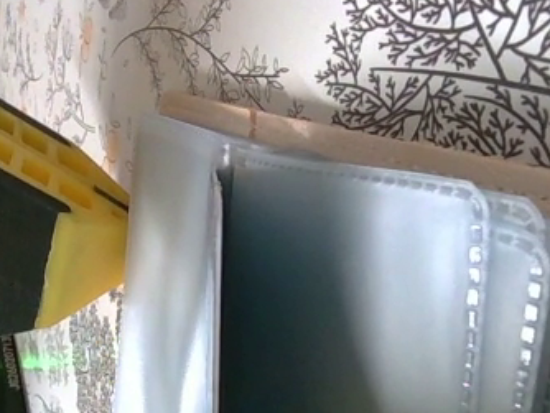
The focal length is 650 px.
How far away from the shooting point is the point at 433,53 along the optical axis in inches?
3.83

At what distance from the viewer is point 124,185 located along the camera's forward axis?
213 millimetres

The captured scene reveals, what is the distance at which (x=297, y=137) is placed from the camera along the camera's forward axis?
0.404 feet

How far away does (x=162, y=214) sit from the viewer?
149 millimetres

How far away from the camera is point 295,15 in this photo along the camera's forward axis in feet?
0.420

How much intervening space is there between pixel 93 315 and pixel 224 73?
12.9cm

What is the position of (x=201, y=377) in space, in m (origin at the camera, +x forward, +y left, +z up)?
(0.136, 0.016, -0.037)

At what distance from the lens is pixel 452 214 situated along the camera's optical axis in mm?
80

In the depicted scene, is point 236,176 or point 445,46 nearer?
point 445,46

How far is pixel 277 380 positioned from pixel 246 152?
0.041 meters

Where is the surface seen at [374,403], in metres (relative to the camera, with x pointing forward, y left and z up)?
(0.089, -0.013, -0.027)

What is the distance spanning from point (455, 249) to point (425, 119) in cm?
2.6

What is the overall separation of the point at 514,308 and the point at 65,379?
24.7cm

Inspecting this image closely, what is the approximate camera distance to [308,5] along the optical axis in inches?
4.90

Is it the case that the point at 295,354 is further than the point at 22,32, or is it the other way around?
the point at 22,32

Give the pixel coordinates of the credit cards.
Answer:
(218, 318)

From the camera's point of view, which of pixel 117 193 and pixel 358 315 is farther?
pixel 117 193

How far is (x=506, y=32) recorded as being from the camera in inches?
3.43
